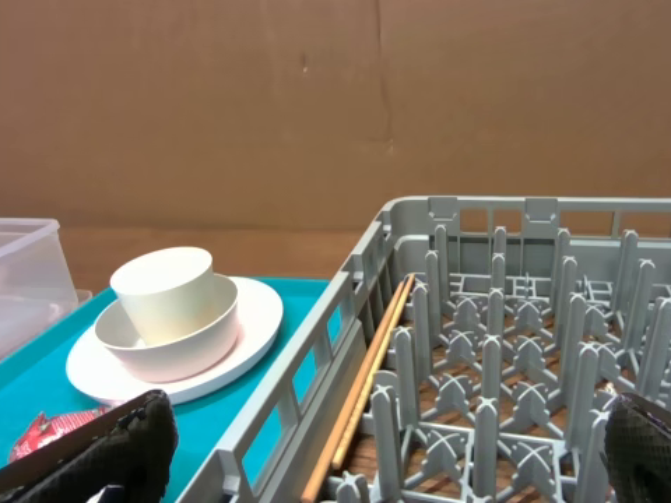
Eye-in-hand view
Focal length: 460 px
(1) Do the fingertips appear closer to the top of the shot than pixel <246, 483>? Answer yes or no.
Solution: Yes.
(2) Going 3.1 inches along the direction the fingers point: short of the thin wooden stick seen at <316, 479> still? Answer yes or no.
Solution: Yes.
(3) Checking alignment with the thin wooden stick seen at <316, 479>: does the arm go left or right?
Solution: Left.
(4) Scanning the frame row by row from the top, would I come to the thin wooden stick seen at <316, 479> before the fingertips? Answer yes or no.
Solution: No.
